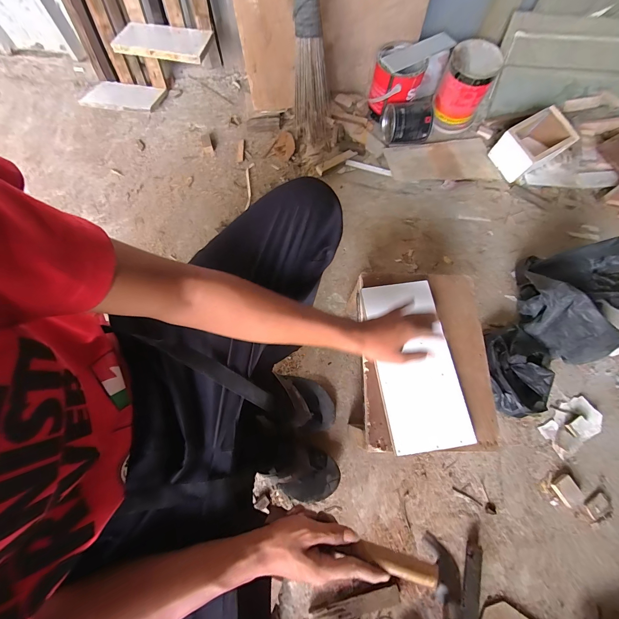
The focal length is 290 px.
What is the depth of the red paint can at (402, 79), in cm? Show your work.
Edge pixels: (400, 41), (378, 116)
Real size ≈ 24.2 cm
Apparent size = √((400 - 378)² + (116 - 41)²) = 78 px
Depth = focal length · real size / apparent size = 290 · 24.2 / 78 = 90.0 cm
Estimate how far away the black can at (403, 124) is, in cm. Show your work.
Edge pixels: (380, 121), (432, 121)
Real size ≈ 16.1 cm
Apparent size = 432 - 380 = 52 px
Depth = focal length · real size / apparent size = 290 · 16.1 / 52 = 89.8 cm
